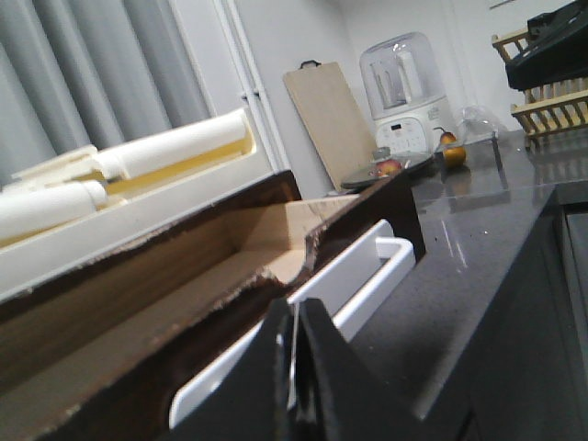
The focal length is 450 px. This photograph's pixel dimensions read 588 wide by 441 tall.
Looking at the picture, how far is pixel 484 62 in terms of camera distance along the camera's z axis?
137.7 cm

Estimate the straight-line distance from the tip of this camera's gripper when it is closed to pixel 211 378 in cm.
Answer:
9.3

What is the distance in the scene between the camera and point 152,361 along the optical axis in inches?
7.02

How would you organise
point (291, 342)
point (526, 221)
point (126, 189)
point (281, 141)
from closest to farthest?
1. point (291, 342)
2. point (126, 189)
3. point (526, 221)
4. point (281, 141)

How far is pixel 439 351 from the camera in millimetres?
434

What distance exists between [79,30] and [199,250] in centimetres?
64.0

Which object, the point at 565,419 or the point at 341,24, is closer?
the point at 565,419

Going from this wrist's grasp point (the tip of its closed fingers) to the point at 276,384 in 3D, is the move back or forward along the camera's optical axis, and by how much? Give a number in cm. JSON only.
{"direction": "back", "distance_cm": 4.2}

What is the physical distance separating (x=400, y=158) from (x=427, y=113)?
163mm

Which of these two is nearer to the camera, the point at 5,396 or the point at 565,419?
the point at 5,396

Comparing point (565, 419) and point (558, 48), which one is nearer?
point (558, 48)

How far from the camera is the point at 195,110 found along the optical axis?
1050 millimetres

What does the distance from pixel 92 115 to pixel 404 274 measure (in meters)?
0.775

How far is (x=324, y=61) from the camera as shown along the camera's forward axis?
1458mm

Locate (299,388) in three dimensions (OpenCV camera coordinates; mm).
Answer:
(1, 41, 100)

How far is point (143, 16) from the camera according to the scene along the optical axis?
99.5 cm

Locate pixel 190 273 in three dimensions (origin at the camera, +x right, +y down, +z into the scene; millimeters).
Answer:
(-106, 72, 461)

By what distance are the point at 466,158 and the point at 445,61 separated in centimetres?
47.7

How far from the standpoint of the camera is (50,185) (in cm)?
34.4

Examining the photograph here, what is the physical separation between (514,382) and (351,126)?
1.026 metres

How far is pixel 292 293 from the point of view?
0.245 metres

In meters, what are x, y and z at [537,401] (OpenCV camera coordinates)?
(0.329, 0.271, 0.621)

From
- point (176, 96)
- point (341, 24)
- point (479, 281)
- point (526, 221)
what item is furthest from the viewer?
point (341, 24)

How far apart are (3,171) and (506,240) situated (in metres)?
0.778

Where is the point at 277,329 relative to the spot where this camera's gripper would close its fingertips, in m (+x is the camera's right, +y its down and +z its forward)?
(-0.003, -0.007, -0.023)

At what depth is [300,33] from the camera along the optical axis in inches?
54.30

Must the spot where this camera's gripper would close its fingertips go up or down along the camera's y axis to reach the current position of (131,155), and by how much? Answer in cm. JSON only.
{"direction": "up", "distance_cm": 6.8}
